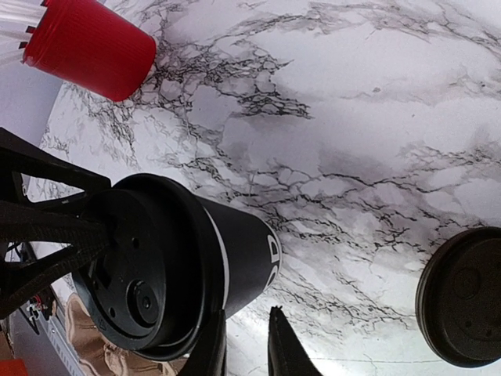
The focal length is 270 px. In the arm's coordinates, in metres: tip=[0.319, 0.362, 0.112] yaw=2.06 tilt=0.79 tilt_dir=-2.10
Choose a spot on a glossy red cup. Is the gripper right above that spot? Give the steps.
Glossy red cup: pixel (82, 43)
Where the gripper would land: (312, 281)
Offset right in the image ≈ -0.193 m
Offset up in the image ≈ 0.229 m
Image right, in the arm's axes = (cos(yaw), sin(yaw)) = (cos(2.06), sin(2.06)) = (-0.470, 0.883)
Image up, in the arm's axes = (-sin(yaw), cos(yaw)) = (-0.883, -0.470)
Move = offset right · image right + offset up · image up = -0.193 · (-0.470, 0.883) + 0.229 · (-0.883, -0.470) = (-0.111, -0.278) m
Goal = tip + move = (0.319, 0.362) + (-0.111, -0.278) = (0.208, 0.084) m
Distance to move = √((-0.111)² + (-0.278)²) = 0.299 m
Lined up (within 0.02 m)? 0.299 ≥ 0.02, so no
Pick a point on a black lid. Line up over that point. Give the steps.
Black lid: pixel (458, 299)
Where the gripper would land: (312, 281)
Offset right in the image ≈ 0.096 m
Offset up in the image ≈ -0.011 m
Image right, in the arm's axes = (cos(yaw), sin(yaw)) = (cos(2.06), sin(2.06)) = (-0.470, 0.883)
Image up, in the arm's axes = (-sin(yaw), cos(yaw)) = (-0.883, -0.470)
Move = offset right · image right + offset up · image up = 0.096 · (-0.470, 0.883) + (-0.011) · (-0.883, -0.470) = (-0.035, 0.090) m
Goal = tip + move = (0.319, 0.362) + (-0.035, 0.090) = (0.284, 0.452) m
Distance to move = √((-0.035)² + 0.090²) = 0.097 m
Already lined up (within 0.02 m)? 0.097 ≥ 0.02, so no
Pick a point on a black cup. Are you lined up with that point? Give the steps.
Black cup: pixel (190, 256)
Where the gripper would land: (312, 281)
Offset right in the image ≈ -0.017 m
Offset up in the image ≈ 0.026 m
Image right, in the arm's axes = (cos(yaw), sin(yaw)) = (cos(2.06), sin(2.06)) = (-0.470, 0.883)
Image up, in the arm's axes = (-sin(yaw), cos(yaw)) = (-0.883, -0.470)
Move = offset right · image right + offset up · image up = -0.017 · (-0.470, 0.883) + 0.026 · (-0.883, -0.470) = (-0.015, -0.027) m
Goal = tip + move = (0.319, 0.362) + (-0.015, -0.027) = (0.304, 0.335) m
Distance to move = √((-0.015)² + (-0.027)²) = 0.031 m
Lined up (within 0.02 m)? 0.031 ≥ 0.02, so no
